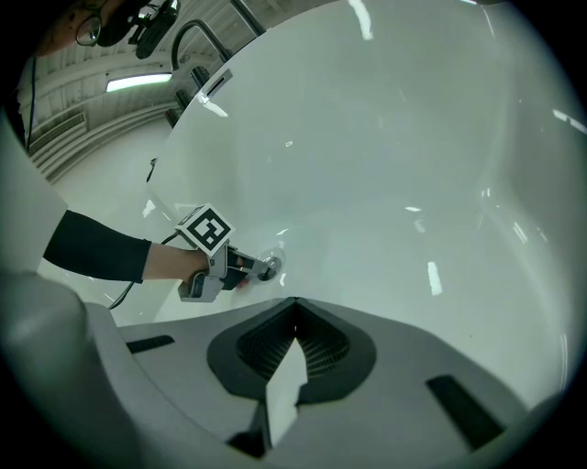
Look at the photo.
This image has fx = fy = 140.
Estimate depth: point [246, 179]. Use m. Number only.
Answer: 0.352
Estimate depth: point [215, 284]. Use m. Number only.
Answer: 0.210
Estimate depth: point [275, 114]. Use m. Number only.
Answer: 0.236
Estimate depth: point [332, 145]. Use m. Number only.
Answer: 0.250
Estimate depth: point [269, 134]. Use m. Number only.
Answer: 0.267
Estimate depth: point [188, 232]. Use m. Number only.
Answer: 0.173
